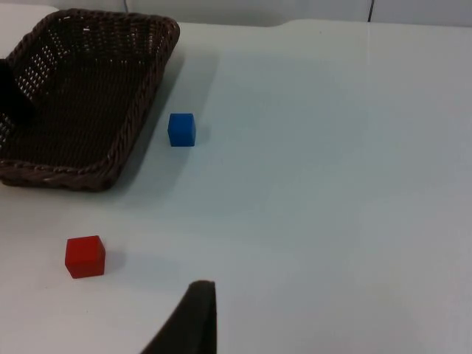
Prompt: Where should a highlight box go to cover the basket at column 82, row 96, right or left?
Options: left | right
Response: left

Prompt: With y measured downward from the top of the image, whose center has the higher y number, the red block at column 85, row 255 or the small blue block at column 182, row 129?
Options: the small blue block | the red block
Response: the red block

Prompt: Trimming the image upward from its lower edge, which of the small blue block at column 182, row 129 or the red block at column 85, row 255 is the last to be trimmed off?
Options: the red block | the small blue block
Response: the small blue block

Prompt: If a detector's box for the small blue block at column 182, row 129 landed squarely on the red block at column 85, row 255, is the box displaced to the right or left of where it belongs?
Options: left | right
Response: left

